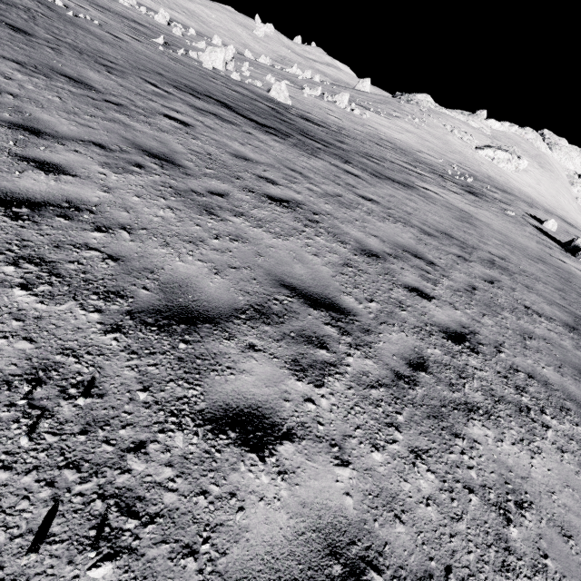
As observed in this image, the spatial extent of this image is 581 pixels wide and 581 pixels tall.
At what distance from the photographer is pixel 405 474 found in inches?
92.3

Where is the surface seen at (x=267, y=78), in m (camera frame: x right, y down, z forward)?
(-2.36, -21.61, 29.61)

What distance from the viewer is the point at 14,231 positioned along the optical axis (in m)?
2.68

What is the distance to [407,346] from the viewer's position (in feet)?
12.3

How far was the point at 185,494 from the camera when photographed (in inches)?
66.9

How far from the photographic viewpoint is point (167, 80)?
1125cm

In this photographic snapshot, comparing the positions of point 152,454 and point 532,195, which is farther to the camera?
point 532,195

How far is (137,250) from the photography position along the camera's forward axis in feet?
10.3

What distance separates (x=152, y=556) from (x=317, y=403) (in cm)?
146

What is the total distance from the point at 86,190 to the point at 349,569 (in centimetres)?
453

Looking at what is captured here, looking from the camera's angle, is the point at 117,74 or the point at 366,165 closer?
the point at 117,74

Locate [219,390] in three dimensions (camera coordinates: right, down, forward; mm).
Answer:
(-556, 783, 2268)

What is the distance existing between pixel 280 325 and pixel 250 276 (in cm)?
82

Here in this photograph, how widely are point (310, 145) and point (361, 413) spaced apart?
12.5 m

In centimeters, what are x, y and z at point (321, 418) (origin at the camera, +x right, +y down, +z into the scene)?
(26, 108, 243)

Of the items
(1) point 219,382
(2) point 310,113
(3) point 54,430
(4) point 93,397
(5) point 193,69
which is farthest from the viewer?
(2) point 310,113

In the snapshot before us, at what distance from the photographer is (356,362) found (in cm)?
312

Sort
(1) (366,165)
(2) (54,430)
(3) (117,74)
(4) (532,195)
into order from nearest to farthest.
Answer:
(2) (54,430) → (3) (117,74) → (1) (366,165) → (4) (532,195)

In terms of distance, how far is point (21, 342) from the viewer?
6.48ft

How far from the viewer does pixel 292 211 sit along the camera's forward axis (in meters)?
5.84

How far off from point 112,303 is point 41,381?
801mm

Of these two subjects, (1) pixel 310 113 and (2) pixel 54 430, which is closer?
(2) pixel 54 430

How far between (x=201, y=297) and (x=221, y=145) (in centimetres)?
584
